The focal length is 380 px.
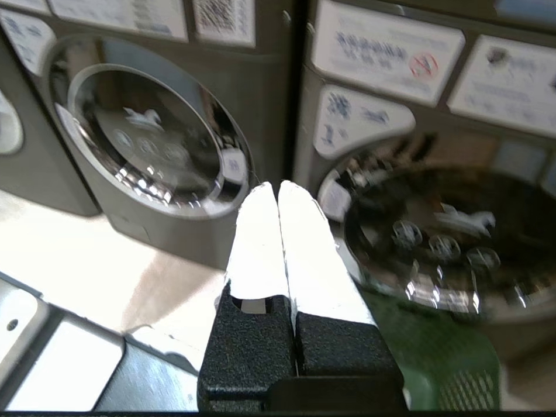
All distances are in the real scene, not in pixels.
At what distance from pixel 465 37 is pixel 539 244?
1.404 ft

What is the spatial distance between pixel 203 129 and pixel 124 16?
0.858 ft

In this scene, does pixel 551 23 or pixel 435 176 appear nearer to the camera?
pixel 551 23

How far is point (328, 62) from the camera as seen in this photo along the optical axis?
1.893ft

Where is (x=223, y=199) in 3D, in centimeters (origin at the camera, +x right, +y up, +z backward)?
(-14.3, 2.3, -97.7)

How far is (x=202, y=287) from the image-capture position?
1.296m

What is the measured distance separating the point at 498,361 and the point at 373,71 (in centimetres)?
73.5

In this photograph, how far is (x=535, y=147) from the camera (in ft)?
1.806

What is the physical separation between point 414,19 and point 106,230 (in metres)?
1.279

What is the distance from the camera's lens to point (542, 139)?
0.535 meters

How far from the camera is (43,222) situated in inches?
56.00

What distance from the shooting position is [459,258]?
31.70 inches

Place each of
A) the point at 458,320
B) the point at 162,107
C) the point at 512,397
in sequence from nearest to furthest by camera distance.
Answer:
the point at 162,107
the point at 458,320
the point at 512,397

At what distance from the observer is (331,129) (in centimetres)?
66.7

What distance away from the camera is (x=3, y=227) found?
4.614 ft

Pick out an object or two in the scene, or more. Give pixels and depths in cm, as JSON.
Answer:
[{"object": "green laundry basket", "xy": [431, 348], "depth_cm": 107.7}]

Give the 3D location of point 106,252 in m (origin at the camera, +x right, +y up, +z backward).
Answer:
(-0.634, -0.164, -1.359)

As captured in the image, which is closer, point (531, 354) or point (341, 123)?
point (341, 123)
